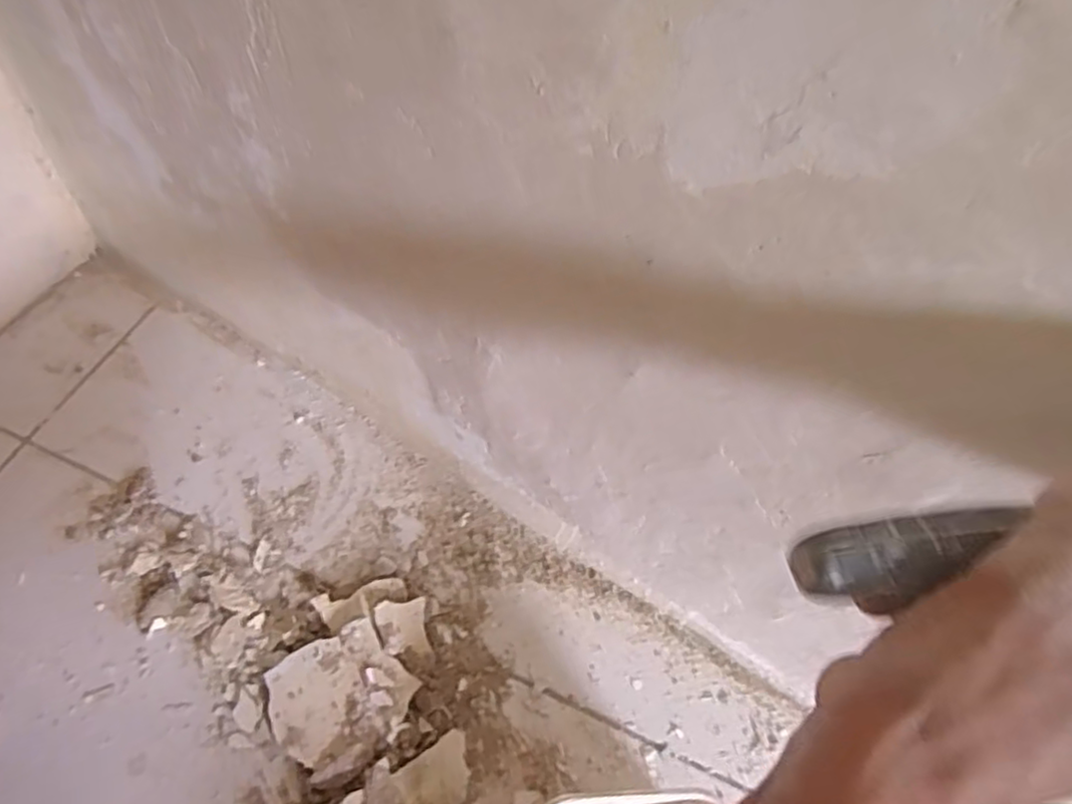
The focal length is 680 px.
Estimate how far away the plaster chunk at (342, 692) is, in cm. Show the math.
Opposite edges: (280, 748), (395, 656)
Physical size: about 11.5 cm
Size in the image = sqrt((395 - 280)^2 + (748 - 656)^2) = 147 px
Distance = focal length * physical size / size in the image = 680 * 11.5 / 147 = 53.2 cm
